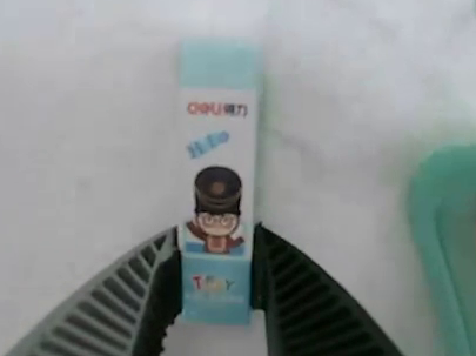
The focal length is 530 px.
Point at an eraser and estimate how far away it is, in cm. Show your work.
Location: (219, 69)
Endpoints: (210, 322), (221, 40)
Apparent size = √((221 − 210)² + (322 − 40)²) = 282 px
Physical size ≈ 6.8 cm
Distance from the camera = focal length × physical size / apparent size = 530 × 6.8 / 282 = 12.8 cm
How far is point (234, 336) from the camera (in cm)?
15.7
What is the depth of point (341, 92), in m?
0.143
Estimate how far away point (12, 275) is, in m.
0.169
